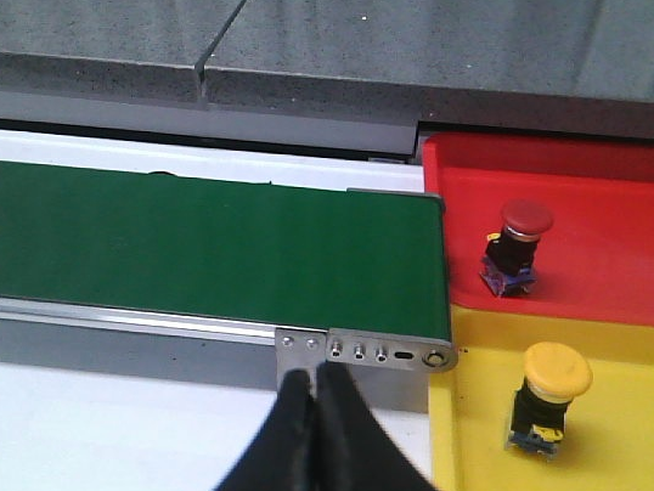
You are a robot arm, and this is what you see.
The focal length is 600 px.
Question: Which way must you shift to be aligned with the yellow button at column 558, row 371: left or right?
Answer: right

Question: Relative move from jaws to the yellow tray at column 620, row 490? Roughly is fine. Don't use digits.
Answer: right: eighteen centimetres, down: nineteen centimetres, forward: twenty centimetres

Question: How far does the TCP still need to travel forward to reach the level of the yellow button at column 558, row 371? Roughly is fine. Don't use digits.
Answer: twenty centimetres

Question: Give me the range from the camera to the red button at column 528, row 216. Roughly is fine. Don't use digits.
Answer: forty-four centimetres

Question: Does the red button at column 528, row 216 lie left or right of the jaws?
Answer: right

